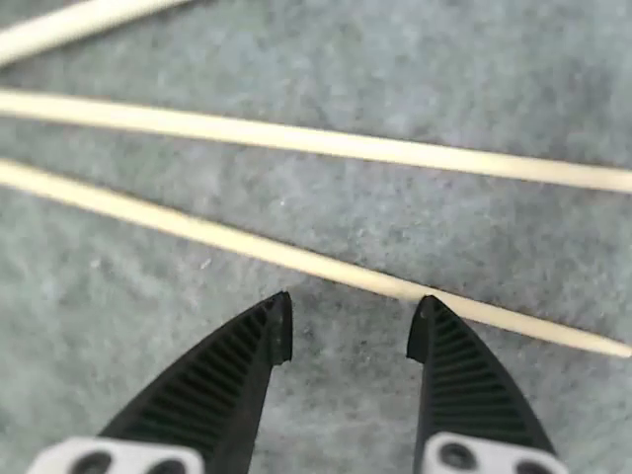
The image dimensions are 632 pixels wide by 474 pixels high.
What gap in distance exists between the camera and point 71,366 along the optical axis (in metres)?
0.146

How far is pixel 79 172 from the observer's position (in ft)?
0.407

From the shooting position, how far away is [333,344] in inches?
5.93

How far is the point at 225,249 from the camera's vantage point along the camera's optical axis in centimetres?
13.5

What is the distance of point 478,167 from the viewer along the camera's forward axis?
133 millimetres

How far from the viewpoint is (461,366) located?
0.099m

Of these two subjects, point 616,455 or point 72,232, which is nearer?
point 72,232

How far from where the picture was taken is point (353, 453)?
0.549ft

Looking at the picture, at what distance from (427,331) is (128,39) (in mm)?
105

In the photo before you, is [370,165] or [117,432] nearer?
[117,432]

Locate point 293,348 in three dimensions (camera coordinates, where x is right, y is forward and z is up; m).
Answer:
(-0.006, 0.150, -0.038)

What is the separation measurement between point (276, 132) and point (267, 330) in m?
0.054

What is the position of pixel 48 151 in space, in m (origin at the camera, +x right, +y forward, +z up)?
(-0.071, 0.121, 0.022)

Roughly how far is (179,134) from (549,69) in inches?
4.11

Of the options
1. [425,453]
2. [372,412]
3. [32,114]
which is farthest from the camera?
[372,412]

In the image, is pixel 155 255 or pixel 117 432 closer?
pixel 117 432

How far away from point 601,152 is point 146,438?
0.143 metres

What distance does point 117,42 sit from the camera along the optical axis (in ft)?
0.372

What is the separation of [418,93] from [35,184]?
0.355 ft

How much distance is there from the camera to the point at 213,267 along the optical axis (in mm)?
137

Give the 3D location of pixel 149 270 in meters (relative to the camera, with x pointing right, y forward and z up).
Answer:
(-0.049, 0.136, -0.011)

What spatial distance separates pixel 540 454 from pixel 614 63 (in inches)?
4.38

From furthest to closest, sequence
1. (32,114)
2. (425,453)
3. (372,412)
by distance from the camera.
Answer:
(372,412) > (32,114) > (425,453)
